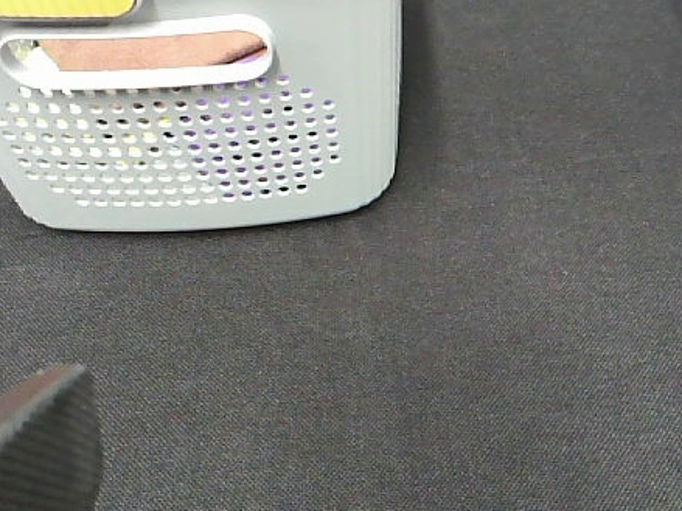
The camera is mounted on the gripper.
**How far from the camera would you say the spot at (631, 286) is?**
40.5 centimeters

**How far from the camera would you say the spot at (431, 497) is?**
35.0 centimeters

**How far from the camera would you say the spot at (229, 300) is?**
42.4 centimeters

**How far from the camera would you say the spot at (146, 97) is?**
35.9 centimeters

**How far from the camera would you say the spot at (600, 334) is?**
39.0 centimeters

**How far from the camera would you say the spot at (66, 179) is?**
41.5 centimeters

